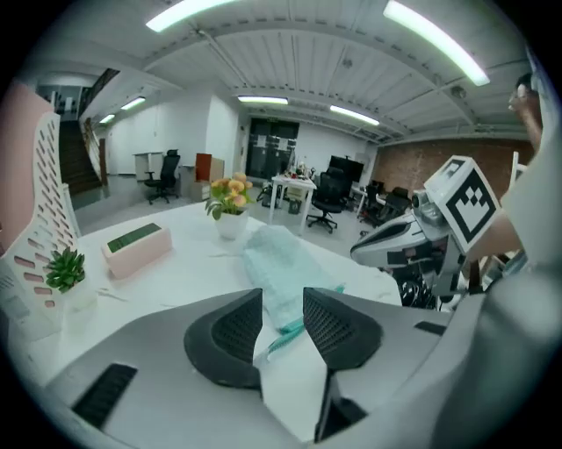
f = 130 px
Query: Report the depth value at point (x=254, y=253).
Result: Around 240 millimeters
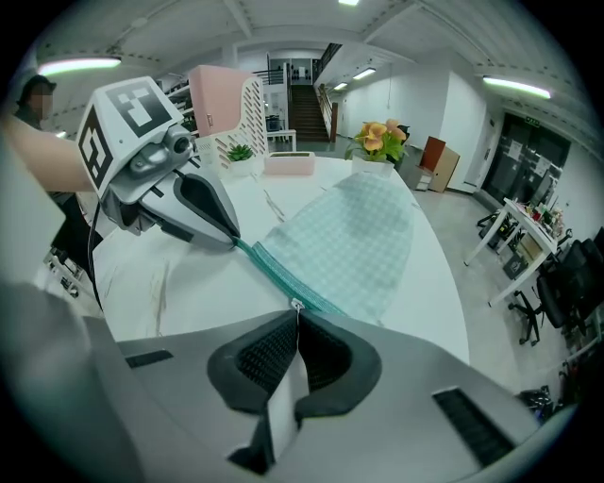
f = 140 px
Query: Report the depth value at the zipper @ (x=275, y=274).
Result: Around 130 millimeters
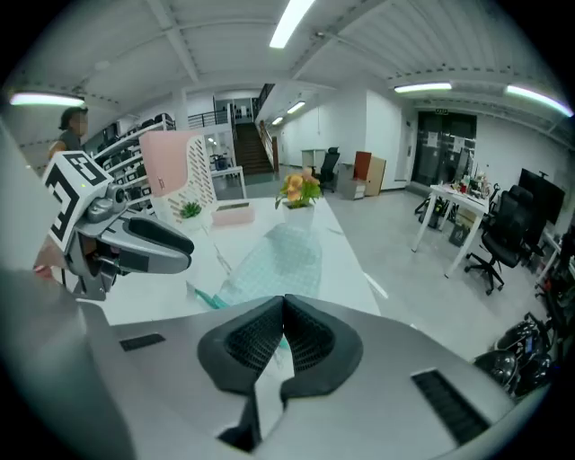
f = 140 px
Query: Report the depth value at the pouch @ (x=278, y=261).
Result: Around 216 millimeters
